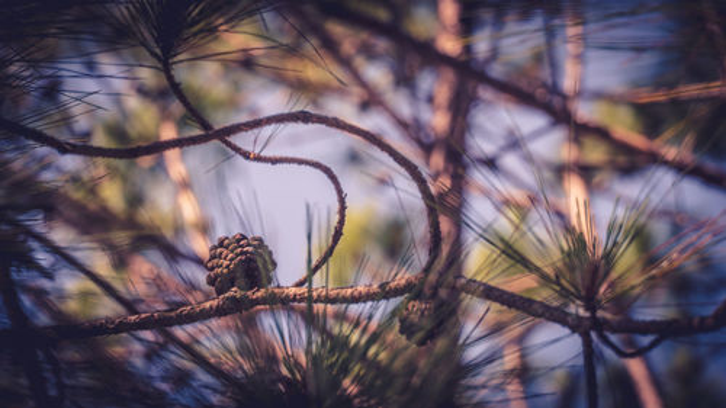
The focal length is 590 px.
Is the small pine cone seen at (240, 263) more remote from the camera than the spot at (562, 3)? Answer yes or no.
=> no
Judging by depth only, is the spot at (369, 343) nearer to the viewer than the spot at (569, 2)? Answer yes or no.
=> yes
Find out if the spot at (455, 311) is farther than 7 inches from the camera
Answer yes or no.
=> yes
